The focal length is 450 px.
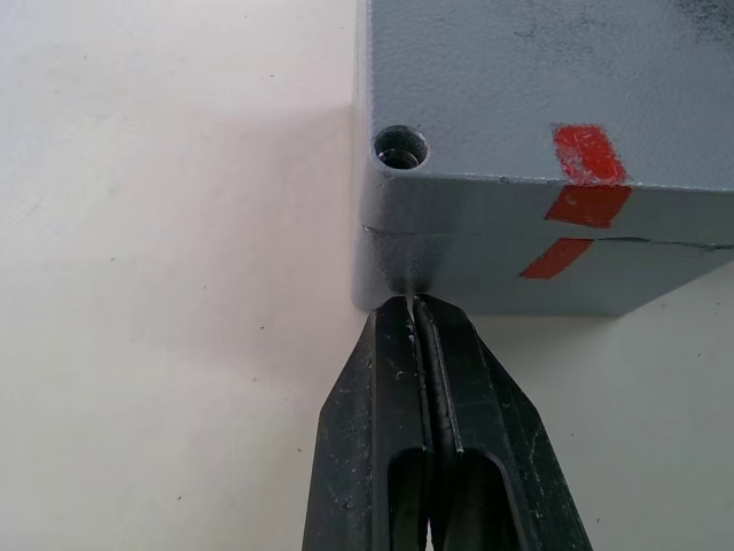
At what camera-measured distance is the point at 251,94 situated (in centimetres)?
14.6

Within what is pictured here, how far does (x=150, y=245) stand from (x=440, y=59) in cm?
9.0

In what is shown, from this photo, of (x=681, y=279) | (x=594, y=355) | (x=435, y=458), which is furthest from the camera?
(x=594, y=355)

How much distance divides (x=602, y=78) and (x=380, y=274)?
0.166 feet

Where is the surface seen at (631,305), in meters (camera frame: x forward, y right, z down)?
(0.105, 0.062, 0.007)

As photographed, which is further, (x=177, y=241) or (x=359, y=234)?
(x=177, y=241)

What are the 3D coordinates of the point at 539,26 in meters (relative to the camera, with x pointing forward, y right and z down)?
(0.074, 0.029, -0.041)

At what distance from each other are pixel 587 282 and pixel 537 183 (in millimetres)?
40

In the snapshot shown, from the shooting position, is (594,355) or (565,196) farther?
(594,355)

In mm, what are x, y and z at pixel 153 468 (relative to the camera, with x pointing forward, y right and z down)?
(98, -47, 43)

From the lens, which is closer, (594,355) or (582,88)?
(582,88)

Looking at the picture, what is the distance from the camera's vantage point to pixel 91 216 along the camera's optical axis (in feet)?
0.404

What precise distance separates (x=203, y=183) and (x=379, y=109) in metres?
0.082

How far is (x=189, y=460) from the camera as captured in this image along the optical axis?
0.099 m

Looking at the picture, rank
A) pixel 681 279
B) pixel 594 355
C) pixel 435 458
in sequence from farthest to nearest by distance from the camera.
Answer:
pixel 594 355 > pixel 681 279 > pixel 435 458

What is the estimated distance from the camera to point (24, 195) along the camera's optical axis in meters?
0.125

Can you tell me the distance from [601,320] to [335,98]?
0.345ft

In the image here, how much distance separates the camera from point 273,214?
12.7 cm

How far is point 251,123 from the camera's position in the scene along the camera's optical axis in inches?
5.54

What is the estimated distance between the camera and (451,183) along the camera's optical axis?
0.062 metres

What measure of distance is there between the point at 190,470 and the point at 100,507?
0.064 feet

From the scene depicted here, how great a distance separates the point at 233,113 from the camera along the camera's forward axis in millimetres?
142

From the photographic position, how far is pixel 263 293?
0.384 ft
